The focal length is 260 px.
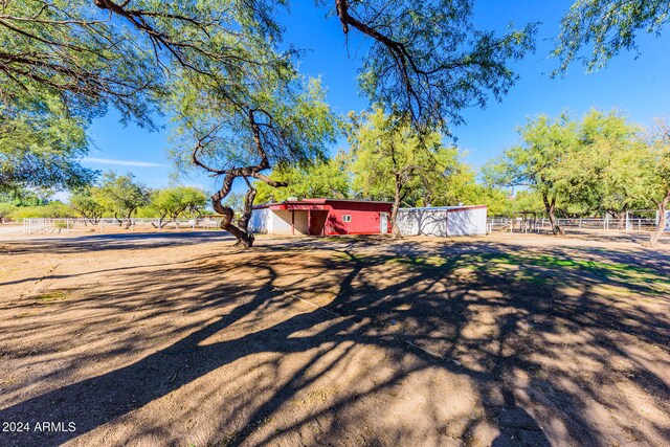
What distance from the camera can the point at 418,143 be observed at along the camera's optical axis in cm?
759

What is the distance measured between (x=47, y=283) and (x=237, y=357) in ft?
18.4

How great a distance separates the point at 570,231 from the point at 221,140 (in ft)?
107

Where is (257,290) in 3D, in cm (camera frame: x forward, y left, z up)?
(512, 155, -133)

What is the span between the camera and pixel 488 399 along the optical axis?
7.01 ft

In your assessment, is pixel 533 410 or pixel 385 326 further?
pixel 385 326

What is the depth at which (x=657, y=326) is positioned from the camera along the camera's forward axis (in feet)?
11.6

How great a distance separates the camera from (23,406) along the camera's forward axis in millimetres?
1946

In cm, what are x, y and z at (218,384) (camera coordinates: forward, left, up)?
(228, 103, -143)

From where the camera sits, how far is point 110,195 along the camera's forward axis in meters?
30.8

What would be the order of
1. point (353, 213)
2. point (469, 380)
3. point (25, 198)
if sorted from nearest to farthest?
point (469, 380)
point (25, 198)
point (353, 213)

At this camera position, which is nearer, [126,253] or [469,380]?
[469,380]

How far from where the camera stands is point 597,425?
189cm

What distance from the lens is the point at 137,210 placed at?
42156mm

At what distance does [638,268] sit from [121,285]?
1341cm

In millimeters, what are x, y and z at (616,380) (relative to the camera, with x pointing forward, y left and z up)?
(2418, -2636, -1473)

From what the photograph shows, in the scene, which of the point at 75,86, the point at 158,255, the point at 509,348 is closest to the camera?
the point at 509,348

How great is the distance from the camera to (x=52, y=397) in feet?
6.75

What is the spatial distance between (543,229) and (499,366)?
36115 mm

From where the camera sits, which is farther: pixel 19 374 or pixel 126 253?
pixel 126 253

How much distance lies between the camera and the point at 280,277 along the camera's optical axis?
6156mm

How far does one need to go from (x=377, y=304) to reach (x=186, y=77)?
22.0 feet

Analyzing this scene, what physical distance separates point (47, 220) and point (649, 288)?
4027 cm
